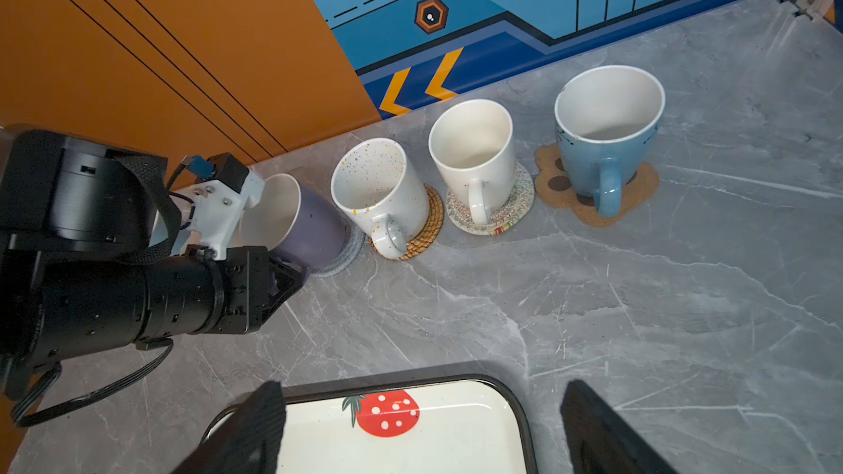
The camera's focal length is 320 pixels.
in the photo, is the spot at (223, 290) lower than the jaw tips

no

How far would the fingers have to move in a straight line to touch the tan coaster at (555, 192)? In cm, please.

31.4 cm

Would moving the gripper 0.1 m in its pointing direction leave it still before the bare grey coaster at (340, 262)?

yes

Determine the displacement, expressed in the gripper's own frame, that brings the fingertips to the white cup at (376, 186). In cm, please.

6.1 cm to the left / 7.2 cm down / 32.5 cm forward

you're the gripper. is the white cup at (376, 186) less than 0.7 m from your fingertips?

yes

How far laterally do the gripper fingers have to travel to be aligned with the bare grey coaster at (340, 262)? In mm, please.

108 mm to the left

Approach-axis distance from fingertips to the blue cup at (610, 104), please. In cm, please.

25.1 cm

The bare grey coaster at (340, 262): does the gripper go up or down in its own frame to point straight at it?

down

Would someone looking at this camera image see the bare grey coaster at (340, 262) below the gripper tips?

no

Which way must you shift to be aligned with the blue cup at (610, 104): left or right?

right

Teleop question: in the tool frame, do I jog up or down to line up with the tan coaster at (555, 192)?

down

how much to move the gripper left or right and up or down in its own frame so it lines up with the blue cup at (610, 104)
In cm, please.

17.5 cm to the right / 3.6 cm up

